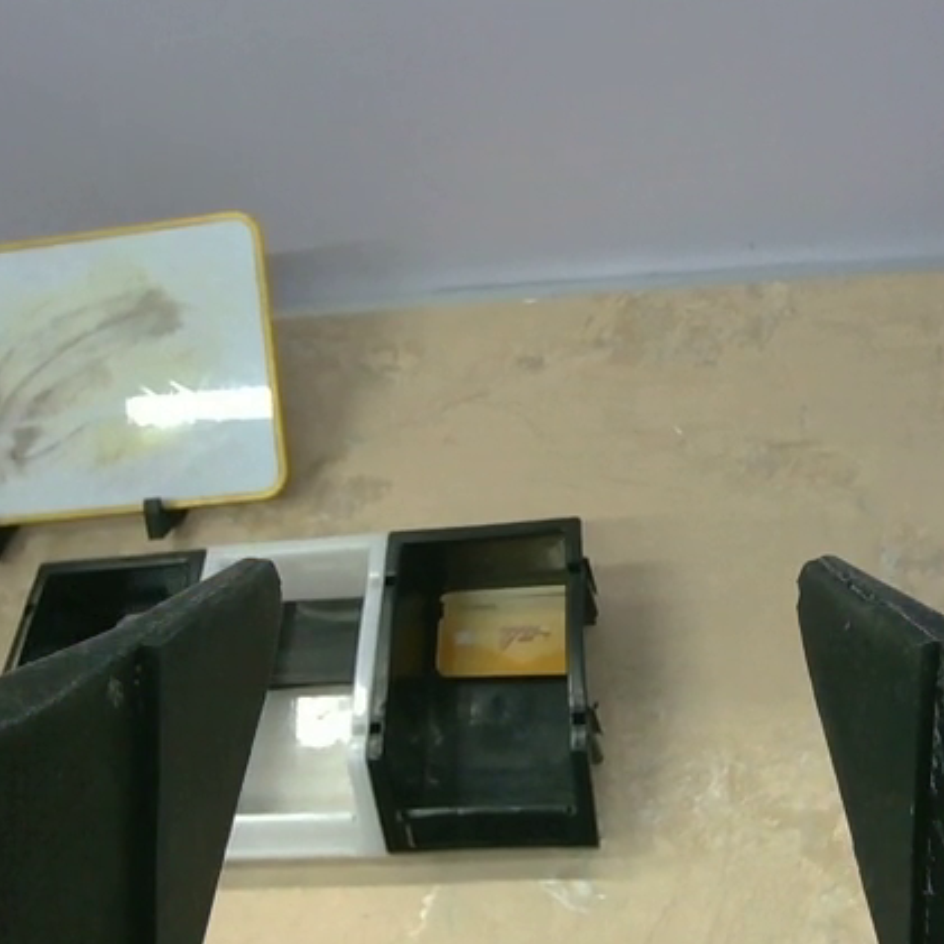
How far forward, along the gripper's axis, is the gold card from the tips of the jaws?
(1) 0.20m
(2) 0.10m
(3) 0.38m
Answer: (1)
